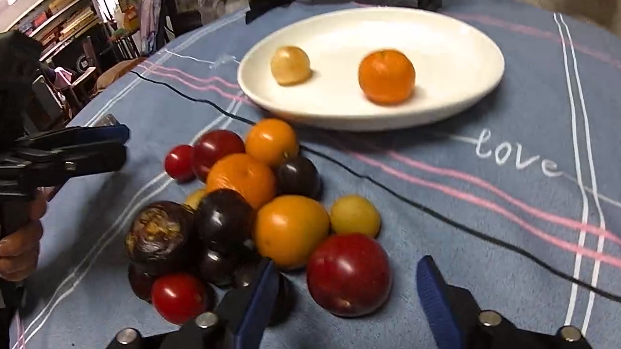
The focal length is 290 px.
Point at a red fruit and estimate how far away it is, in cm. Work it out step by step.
Pixel: (349, 275)
Endpoints: (306, 275), (391, 275)
Size in pixels = 391 - 306 = 85 px
Real size: about 3.6 cm
Depth = focal length * real size / size in pixels = 290 * 3.6 / 85 = 12.3 cm
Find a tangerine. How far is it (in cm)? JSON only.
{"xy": [272, 143], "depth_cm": 17.9}
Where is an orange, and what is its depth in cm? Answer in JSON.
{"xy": [385, 73], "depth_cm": 20.4}
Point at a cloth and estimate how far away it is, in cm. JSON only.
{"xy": [580, 143], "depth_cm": 17.4}
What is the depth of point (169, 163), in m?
0.20
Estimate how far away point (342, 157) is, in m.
0.20
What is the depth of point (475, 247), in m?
0.14
